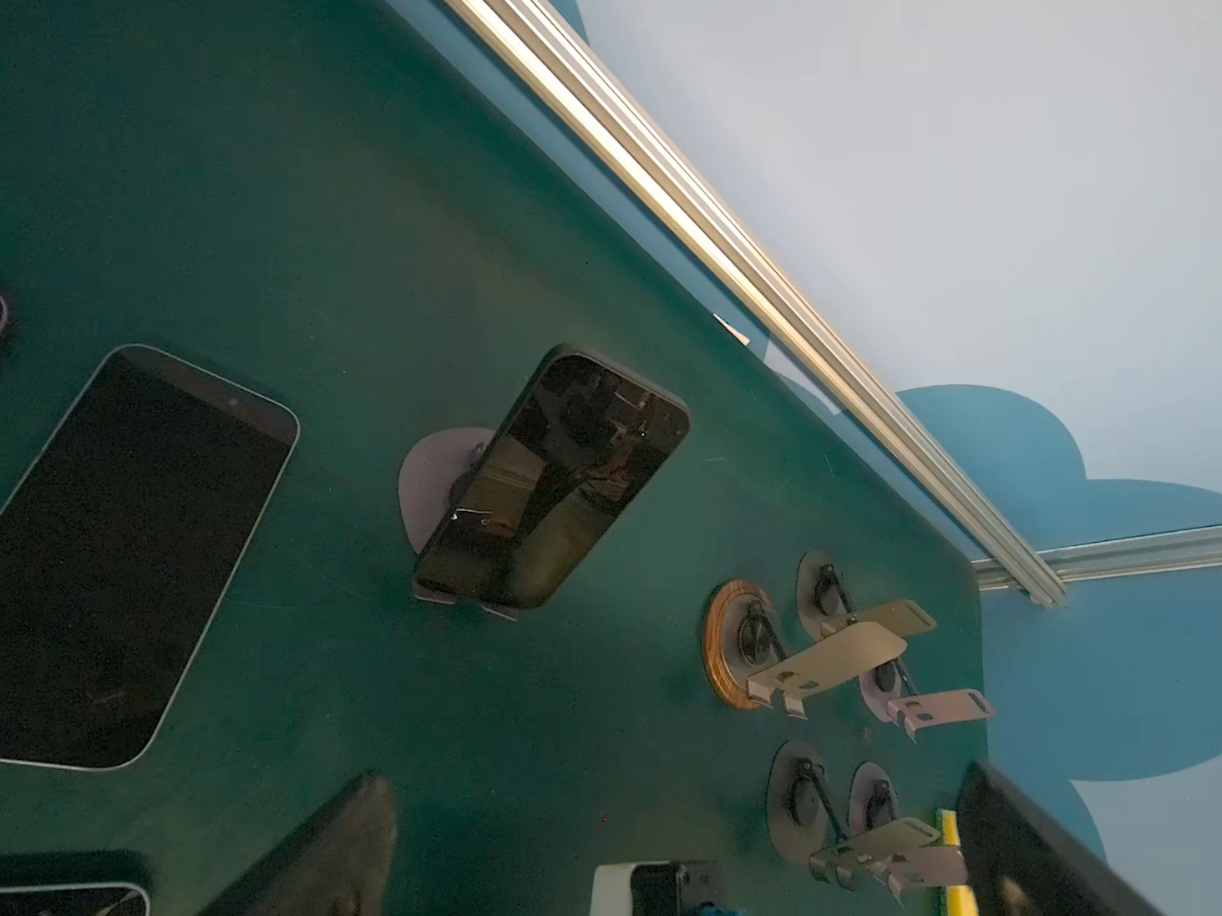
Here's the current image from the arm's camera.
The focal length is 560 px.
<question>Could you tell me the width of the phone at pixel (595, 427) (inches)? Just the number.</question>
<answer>2.6</answer>
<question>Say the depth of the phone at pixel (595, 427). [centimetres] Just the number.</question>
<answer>23.3</answer>
